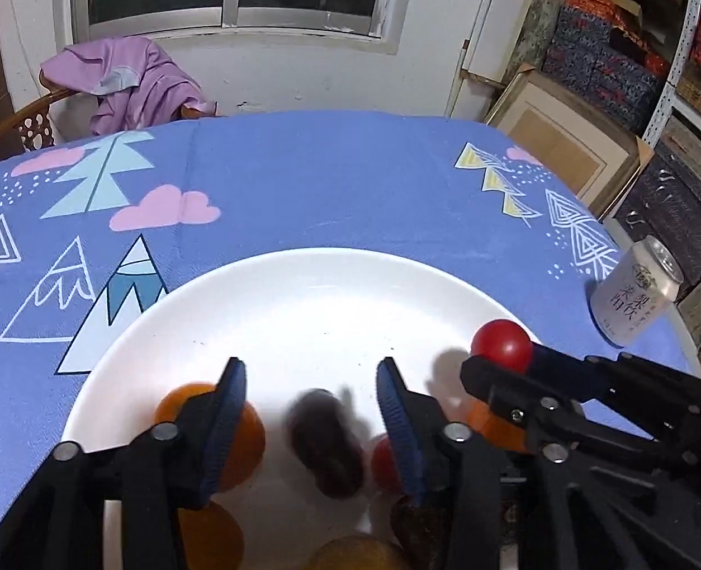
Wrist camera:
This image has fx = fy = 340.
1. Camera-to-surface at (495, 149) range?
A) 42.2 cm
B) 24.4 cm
A) 42.2 cm
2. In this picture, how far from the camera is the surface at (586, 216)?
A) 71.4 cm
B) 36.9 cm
B) 36.9 cm
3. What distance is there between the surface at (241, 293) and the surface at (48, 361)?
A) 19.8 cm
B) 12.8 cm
B) 12.8 cm
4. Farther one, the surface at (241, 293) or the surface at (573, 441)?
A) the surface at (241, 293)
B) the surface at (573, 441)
A) the surface at (241, 293)
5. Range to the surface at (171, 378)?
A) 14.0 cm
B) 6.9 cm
A) 14.0 cm
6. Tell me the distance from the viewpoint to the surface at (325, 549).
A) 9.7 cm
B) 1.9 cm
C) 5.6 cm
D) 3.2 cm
A) 9.7 cm
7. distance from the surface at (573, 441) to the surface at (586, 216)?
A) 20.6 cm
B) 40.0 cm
B) 40.0 cm
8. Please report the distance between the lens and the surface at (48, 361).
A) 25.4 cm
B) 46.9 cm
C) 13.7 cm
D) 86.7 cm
C) 13.7 cm
